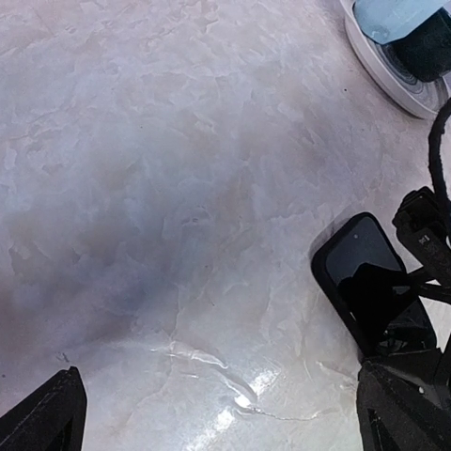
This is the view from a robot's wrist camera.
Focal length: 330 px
Operator: Work out how far left or right the black phone is from the claw. (in centimeters) Leave out the unit. Count right as positive.
Robot: 10.7
Operator: What is the depth value of the black phone, in centimeters? Leave out the unit.
Robot: 23.1
